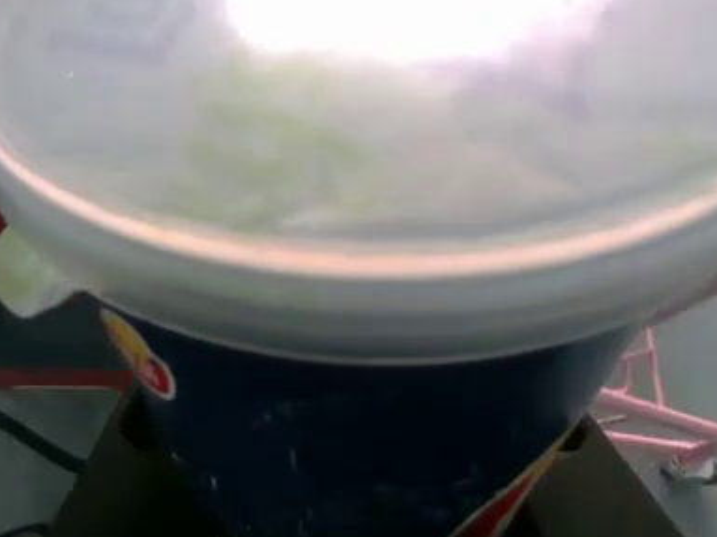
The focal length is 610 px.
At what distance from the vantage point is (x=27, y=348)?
2.919ft

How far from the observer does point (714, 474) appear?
0.901 meters

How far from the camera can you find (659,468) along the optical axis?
36.57 inches

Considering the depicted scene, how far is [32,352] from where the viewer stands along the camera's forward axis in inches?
34.96

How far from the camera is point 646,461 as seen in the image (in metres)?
0.949

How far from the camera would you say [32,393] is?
0.945 metres

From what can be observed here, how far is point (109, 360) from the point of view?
0.888 metres

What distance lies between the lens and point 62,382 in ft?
2.936
